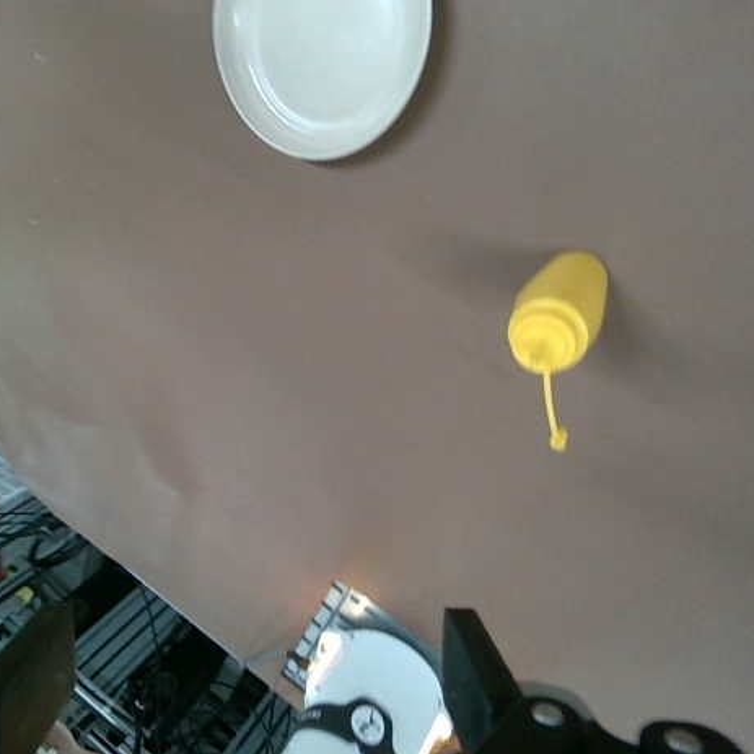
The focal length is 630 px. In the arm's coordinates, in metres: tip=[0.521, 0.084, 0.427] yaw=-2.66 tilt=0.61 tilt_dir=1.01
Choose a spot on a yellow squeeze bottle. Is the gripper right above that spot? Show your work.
Yellow squeeze bottle: pixel (559, 308)
Spot straight below the gripper: (521, 329)
Error right in the image: about 0.019 m
Error up in the image: about 0.015 m
Image right, in the arm's axes = (cos(yaw), sin(yaw)) = (cos(-2.66), sin(-2.66)) = (-0.886, -0.463)
Image up, in the arm's axes = (-sin(yaw), cos(yaw)) = (0.463, -0.886)
Move = error right * image right + error up * image up = 0.019 * (-0.886, -0.463) + 0.015 * (0.463, -0.886) = (-0.010, -0.022) m
Goal = tip + move = (0.521, 0.084) + (-0.010, -0.022) = (0.511, 0.062) m
Distance to move = sqrt((-0.010)^2 + (-0.022)^2) = 0.024 m
Lined up (within 0.02 m)? 0.024 >= 0.02, so no
